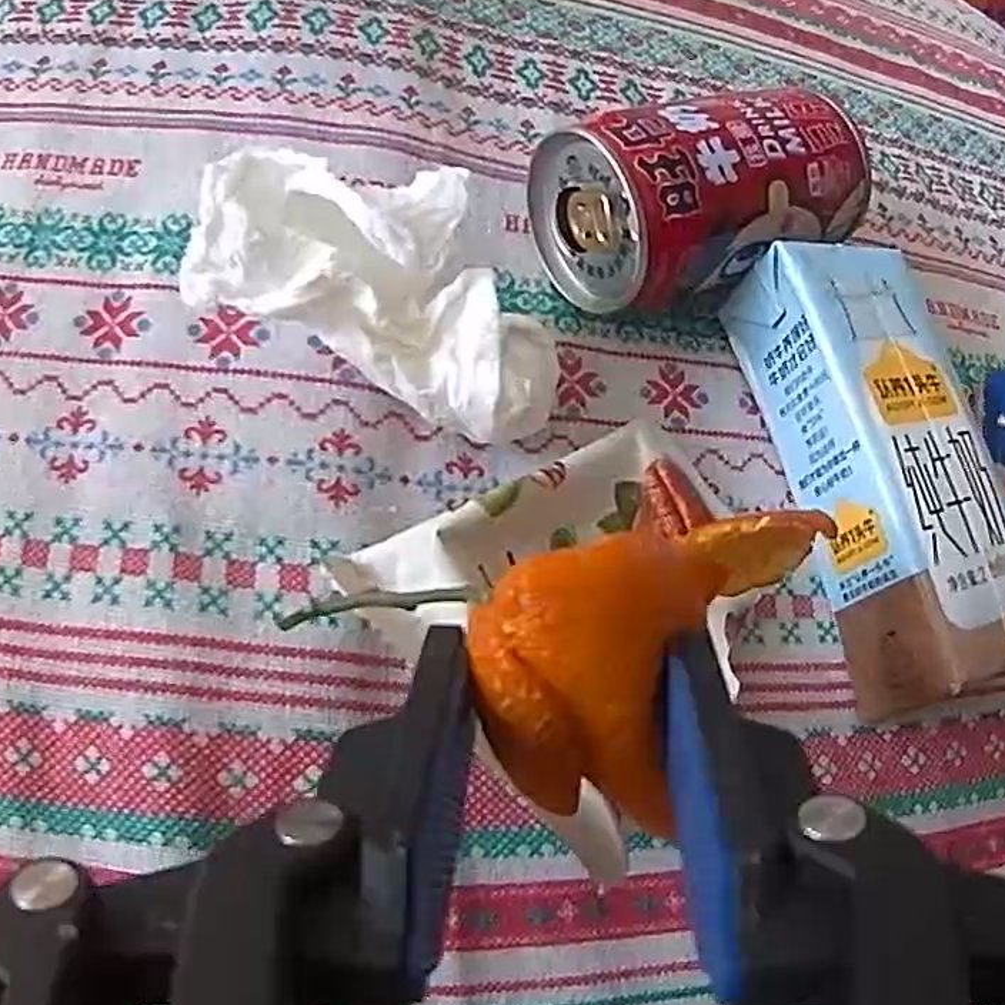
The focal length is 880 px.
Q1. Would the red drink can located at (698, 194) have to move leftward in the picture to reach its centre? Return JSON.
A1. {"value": "yes"}

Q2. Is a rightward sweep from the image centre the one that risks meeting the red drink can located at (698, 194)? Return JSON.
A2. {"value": "yes"}

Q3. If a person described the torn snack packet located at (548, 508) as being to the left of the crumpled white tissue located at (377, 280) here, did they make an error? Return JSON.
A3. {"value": "yes"}

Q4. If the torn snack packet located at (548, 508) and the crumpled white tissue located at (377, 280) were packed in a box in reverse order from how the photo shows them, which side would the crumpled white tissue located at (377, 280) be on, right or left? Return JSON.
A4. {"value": "right"}

